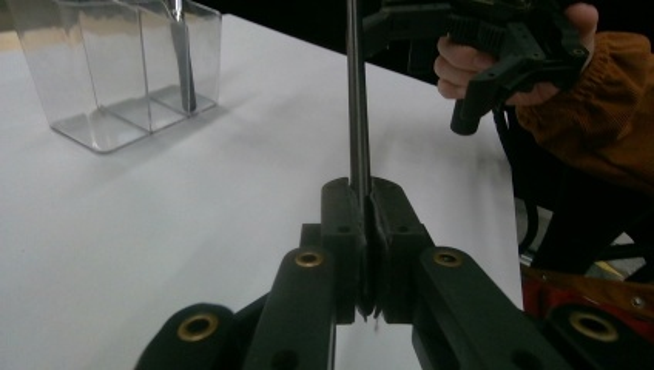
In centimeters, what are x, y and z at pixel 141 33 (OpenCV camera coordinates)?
(-12.3, -10.0, 21.8)

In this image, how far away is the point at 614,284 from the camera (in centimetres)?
34.7

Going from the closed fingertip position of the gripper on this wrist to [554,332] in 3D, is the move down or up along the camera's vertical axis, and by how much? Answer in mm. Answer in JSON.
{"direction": "down", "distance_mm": 17}

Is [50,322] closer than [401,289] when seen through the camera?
No

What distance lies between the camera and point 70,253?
176 mm

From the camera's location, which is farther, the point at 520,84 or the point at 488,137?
the point at 488,137

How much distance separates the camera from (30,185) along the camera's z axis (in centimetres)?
20.4

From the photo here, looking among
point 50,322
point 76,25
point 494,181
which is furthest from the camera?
point 494,181

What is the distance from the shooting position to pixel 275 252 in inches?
8.19

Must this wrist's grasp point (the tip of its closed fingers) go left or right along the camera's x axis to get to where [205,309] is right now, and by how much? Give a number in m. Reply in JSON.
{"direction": "left", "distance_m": 0.032}

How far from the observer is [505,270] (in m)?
0.24

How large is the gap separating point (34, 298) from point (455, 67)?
0.28m

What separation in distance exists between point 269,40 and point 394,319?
1.703ft

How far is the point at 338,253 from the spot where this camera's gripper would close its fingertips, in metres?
0.04

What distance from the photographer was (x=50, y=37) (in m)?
0.20

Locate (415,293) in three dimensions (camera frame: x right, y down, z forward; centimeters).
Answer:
(2.0, 2.4, 7.6)

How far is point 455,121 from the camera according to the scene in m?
0.30

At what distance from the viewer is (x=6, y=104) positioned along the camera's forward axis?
258 mm

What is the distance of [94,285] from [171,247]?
0.133 feet

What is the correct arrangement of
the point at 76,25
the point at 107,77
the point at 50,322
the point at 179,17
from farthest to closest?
the point at 179,17
the point at 107,77
the point at 76,25
the point at 50,322

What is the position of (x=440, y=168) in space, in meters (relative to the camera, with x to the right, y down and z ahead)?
(0.112, -0.017, 0.334)

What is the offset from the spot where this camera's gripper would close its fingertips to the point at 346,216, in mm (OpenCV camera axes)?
(-5, 0, -28)

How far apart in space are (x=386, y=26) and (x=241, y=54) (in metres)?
0.28

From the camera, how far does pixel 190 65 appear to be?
27.3 cm

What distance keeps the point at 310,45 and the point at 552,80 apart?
433 mm

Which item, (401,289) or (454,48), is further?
(454,48)

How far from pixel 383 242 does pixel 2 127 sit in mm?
298
